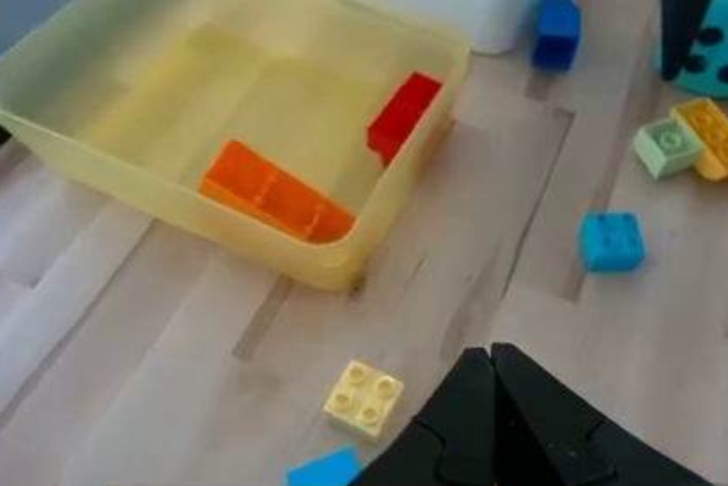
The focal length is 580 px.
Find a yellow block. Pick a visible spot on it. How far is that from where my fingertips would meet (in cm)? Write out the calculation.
Where the fingertips would meet: pixel (490, 368), depth ≈ 11.0 cm
Yellow block: pixel (365, 394), depth ≈ 30.0 cm
Ahead = object depth − fingertip depth = 30.0 − 11.0 = 19.0 cm
Right of the fingertips ≈ -4.7 cm
Down from the fingertips ≈ 4.7 cm
Distance = √(ahead² + right² + down²) = √(19.0² + (-4.7)² + 4.7²) = 20.1 cm
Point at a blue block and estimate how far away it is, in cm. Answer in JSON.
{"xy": [325, 472], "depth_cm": 26.7}
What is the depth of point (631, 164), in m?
0.410
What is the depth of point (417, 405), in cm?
31.8
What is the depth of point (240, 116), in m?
0.417
